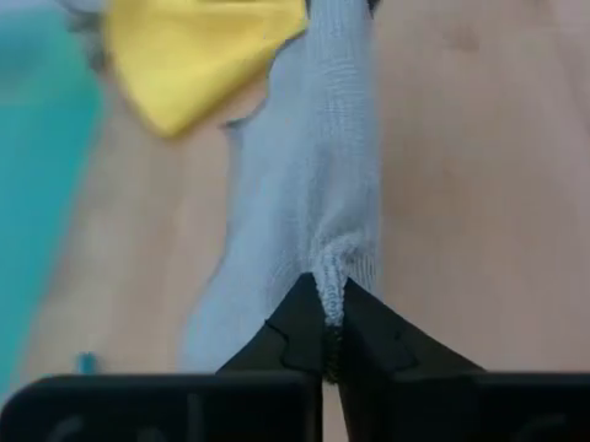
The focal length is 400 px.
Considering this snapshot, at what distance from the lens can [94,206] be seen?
26.1 centimetres

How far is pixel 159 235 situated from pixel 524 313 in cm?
19.9

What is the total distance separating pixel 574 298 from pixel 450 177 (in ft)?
0.27

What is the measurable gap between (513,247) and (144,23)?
12.20 inches

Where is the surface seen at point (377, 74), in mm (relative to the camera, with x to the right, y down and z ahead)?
(54, -96, 261)

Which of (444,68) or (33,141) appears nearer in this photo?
(444,68)

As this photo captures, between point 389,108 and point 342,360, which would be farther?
point 389,108

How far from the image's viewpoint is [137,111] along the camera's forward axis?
0.29m

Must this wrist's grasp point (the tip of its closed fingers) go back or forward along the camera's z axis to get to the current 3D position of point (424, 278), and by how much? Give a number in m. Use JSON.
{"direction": "forward", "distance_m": 0.087}

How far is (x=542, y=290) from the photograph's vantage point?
18.3 cm

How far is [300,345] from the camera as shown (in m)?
0.07

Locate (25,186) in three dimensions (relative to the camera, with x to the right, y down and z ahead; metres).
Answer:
(-0.193, -0.025, 0.279)

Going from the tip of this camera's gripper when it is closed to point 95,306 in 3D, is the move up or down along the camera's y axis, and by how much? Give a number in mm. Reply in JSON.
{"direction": "down", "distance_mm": 29}

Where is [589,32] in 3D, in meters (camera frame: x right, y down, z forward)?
(0.177, -0.114, 0.241)

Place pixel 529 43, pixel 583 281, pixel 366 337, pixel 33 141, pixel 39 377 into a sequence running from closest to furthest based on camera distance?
pixel 366 337 < pixel 583 281 < pixel 39 377 < pixel 529 43 < pixel 33 141

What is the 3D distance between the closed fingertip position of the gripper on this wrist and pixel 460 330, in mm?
104

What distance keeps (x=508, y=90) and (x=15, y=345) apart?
0.32 meters

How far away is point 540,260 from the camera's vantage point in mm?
189

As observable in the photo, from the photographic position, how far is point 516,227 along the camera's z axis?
19.8 centimetres

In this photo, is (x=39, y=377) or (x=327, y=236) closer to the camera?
(x=327, y=236)

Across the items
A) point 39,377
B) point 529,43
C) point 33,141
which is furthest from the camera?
point 33,141

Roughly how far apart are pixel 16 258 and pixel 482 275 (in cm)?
27.6

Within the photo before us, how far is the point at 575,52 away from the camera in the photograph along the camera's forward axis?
0.24 meters

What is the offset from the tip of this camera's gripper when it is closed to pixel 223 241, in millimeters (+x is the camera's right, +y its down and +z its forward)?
(-50, -8, 120)

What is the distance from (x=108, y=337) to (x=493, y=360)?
0.20 m

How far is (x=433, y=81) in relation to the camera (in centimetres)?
24.9

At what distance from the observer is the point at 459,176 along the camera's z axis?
217mm
